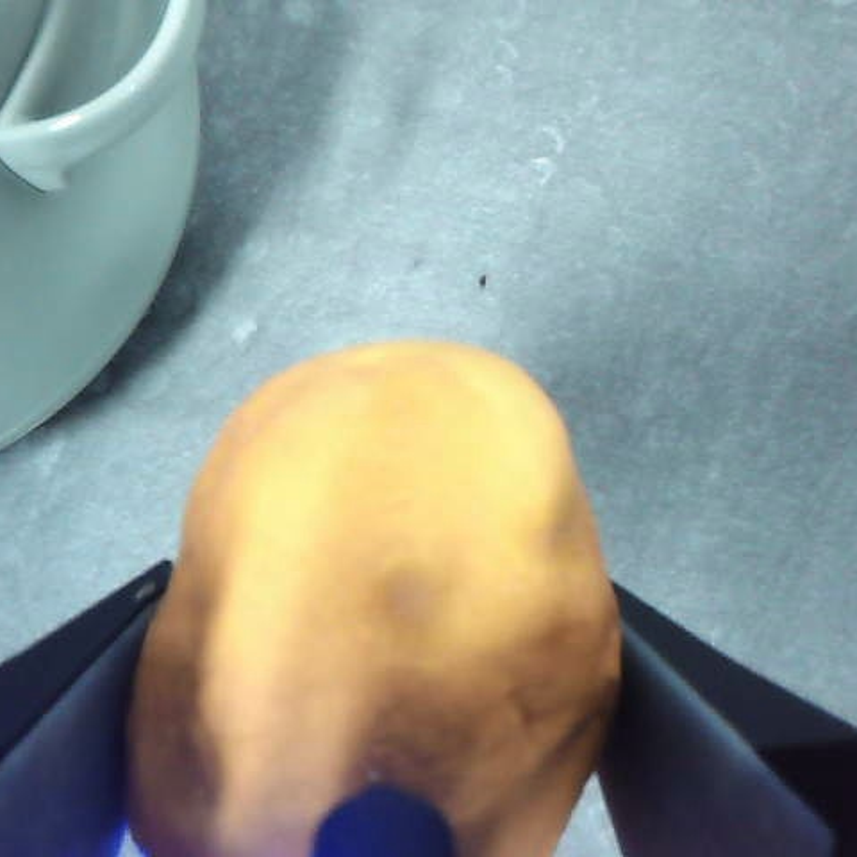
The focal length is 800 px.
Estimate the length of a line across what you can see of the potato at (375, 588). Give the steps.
Physical size ~ 5.1 cm
Edges: (375, 343), (375, 779)
Size in pixels = 779 - 343 = 436 px
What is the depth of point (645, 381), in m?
0.272
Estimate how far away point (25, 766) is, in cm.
8.1
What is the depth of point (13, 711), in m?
0.083
